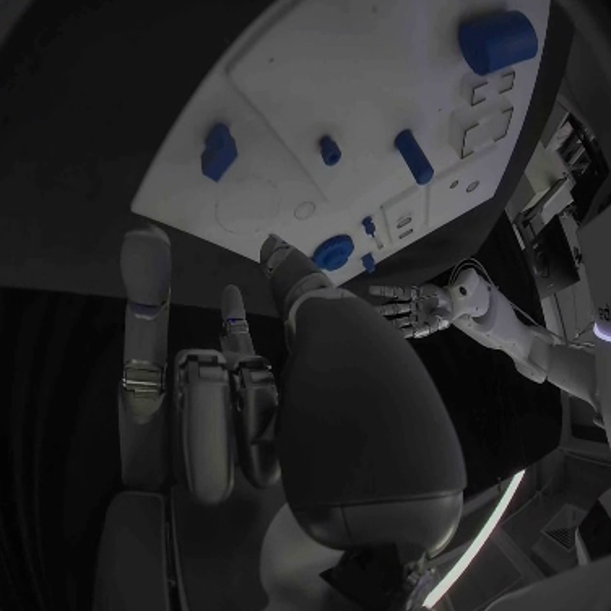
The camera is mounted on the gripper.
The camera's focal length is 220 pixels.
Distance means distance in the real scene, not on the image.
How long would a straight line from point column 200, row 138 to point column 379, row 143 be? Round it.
14 cm
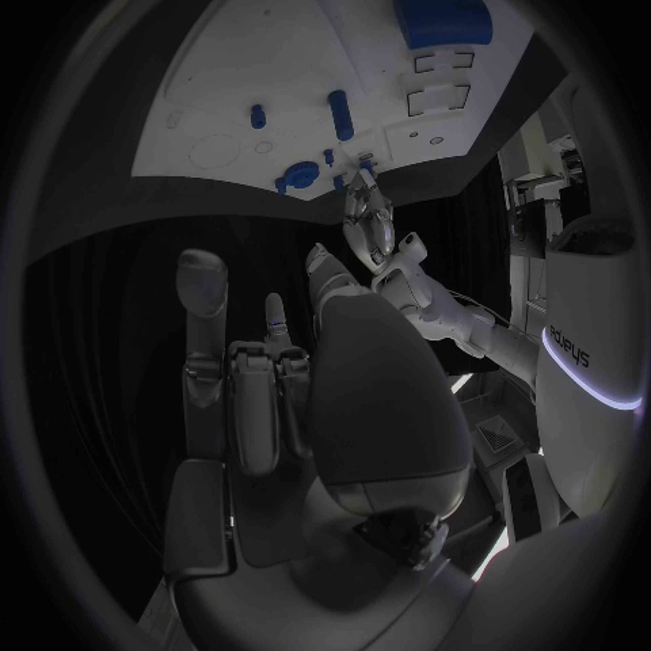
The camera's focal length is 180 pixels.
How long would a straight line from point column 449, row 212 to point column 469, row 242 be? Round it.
24 cm
